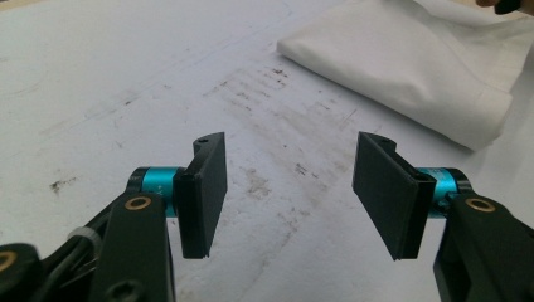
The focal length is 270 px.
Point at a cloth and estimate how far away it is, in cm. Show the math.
Pixel: (436, 66)
Opposite edges: (317, 19), (511, 87)
Apparent size = √((511 − 317)² + (87 − 19)²) = 206 px
Actual size ≈ 17.2 cm
Distance from the camera = focal length × actual size ÷ apparent size = 270 × 17.2 ÷ 206 = 22.5 cm
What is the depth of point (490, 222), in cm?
6.3
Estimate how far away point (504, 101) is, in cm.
18.7
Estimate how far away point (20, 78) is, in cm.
21.5
